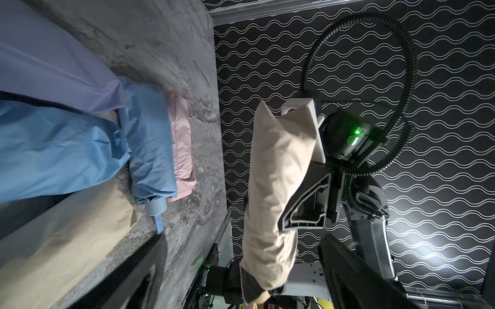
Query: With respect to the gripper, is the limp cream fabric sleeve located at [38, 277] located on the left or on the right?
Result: Pretty sure it's left.
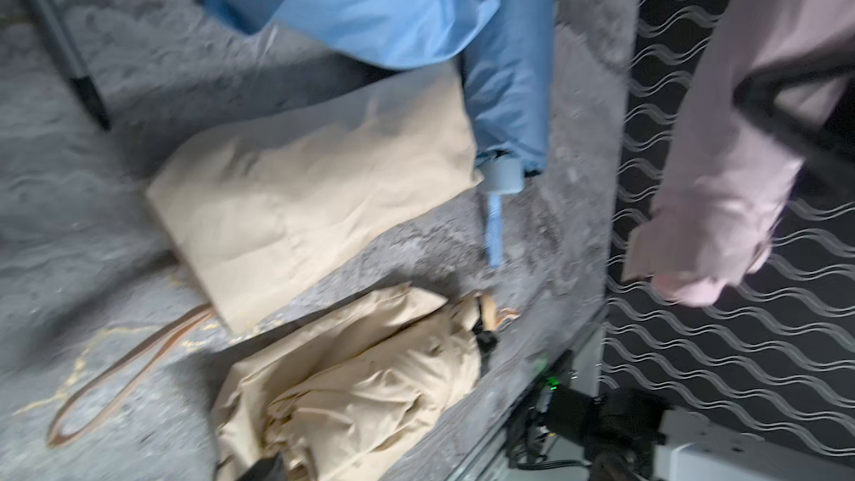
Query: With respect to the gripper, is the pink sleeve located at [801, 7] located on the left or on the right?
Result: Pretty sure it's right.
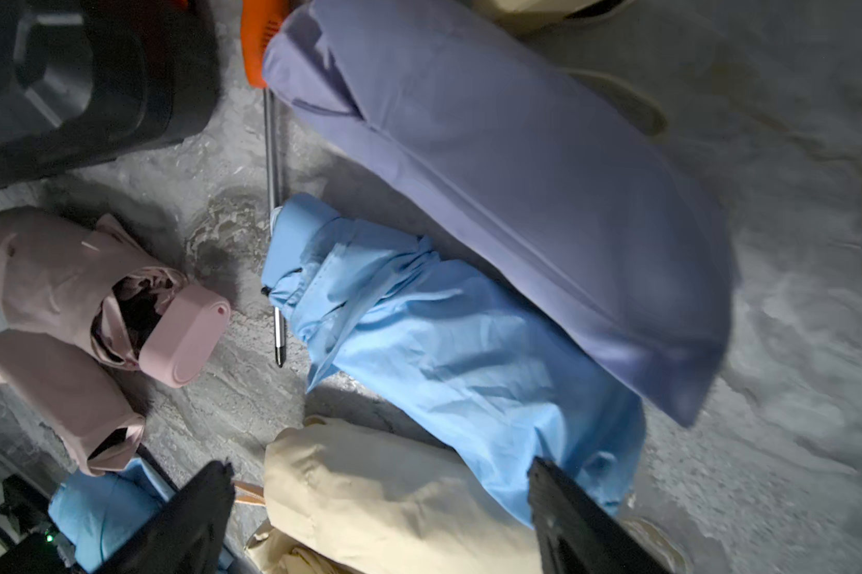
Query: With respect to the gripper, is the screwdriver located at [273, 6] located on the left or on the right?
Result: Pretty sure it's left.
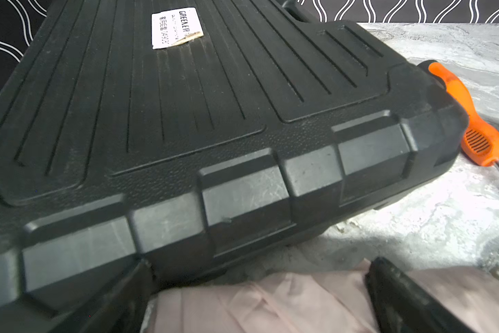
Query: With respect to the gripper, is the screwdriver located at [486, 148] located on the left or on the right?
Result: Pretty sure it's right.
